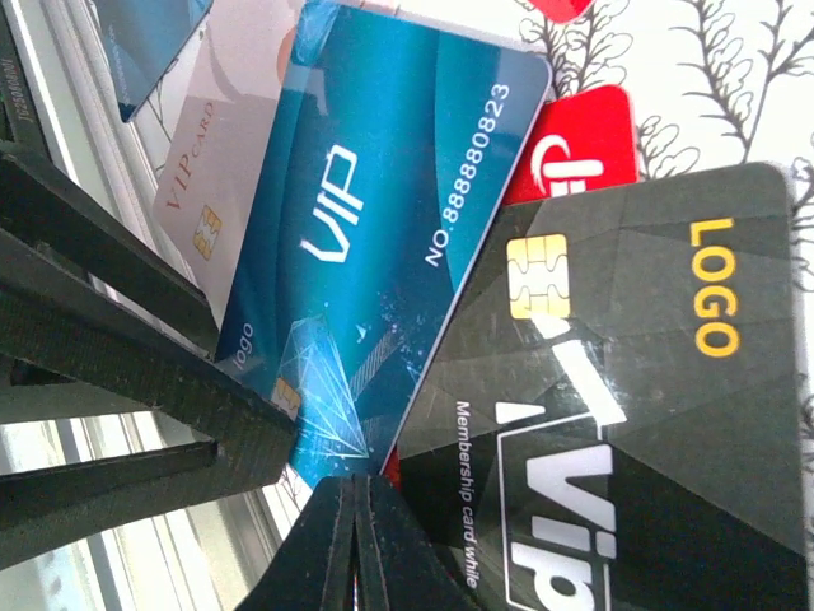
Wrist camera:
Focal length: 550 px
From the camera's viewpoint, on which side of the black Vip card @ column 598, row 442 is the blue card @ column 411, row 101 not located: left or right? right
If the right half of the photo were blacked out, could you still see the black Vip card @ column 598, row 442? no
